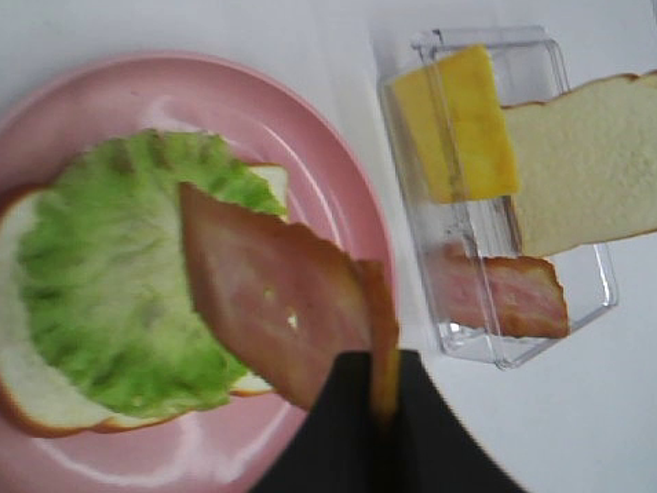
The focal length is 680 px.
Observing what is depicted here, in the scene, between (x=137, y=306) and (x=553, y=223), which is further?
(x=553, y=223)

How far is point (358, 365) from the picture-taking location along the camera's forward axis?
0.111 metres

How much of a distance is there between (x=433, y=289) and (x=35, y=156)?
23.5 centimetres

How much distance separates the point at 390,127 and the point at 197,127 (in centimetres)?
13.2

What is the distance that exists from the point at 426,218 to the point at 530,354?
0.324ft

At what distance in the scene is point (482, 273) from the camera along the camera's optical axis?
0.368 m

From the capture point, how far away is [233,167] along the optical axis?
0.306 metres

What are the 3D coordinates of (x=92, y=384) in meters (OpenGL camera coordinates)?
(-0.085, -0.050, -0.258)

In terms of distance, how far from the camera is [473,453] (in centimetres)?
8.4

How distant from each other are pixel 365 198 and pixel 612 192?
17.5 cm

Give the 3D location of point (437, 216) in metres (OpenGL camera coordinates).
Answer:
(0.064, 0.017, -0.394)

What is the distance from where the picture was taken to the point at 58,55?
29.3 centimetres

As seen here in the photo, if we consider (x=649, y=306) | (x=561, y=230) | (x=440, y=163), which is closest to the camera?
(x=440, y=163)

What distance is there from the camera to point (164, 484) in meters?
0.293

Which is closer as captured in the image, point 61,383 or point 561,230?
point 61,383

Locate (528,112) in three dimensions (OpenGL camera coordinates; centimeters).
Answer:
(13.2, 8.9, -44.0)

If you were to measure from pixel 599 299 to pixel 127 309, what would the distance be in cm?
32.1

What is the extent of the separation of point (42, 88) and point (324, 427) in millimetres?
211

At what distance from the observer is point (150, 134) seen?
283 mm

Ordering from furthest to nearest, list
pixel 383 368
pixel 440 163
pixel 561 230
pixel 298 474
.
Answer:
pixel 561 230
pixel 440 163
pixel 383 368
pixel 298 474

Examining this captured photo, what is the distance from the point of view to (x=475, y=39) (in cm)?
40.1

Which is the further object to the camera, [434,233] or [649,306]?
[649,306]

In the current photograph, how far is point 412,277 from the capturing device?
407 mm
